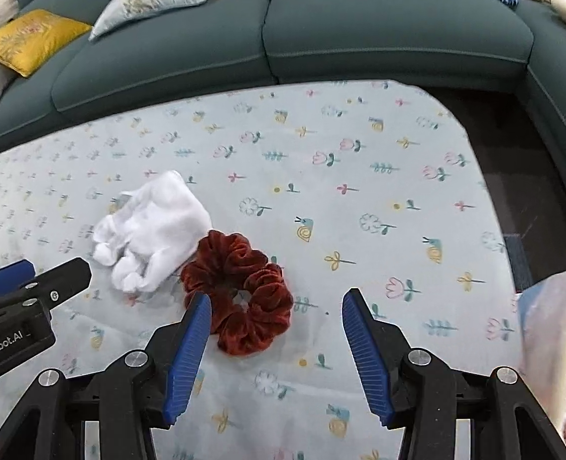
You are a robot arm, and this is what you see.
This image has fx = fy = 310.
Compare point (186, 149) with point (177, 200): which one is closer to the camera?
Point (177, 200).
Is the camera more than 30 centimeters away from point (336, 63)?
Yep.
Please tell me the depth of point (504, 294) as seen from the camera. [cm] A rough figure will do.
18 centimeters.
